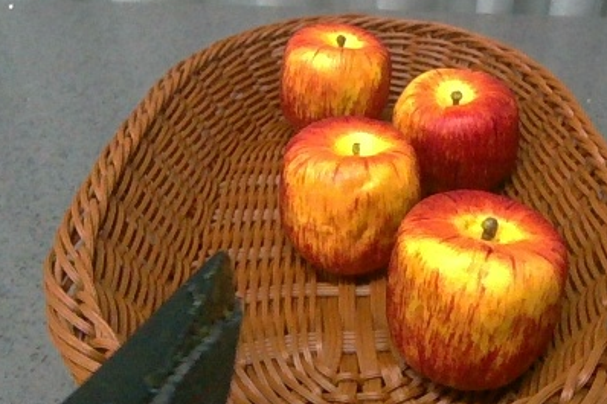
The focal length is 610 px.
**Moving the apple at column 476, row 270 away from the photo's centre by pulling: which side is the puller on, right or left?**
Right

**Which side edge, left or right, could the apple at column 476, row 270 reach with the shorter sideways trip?**
Right

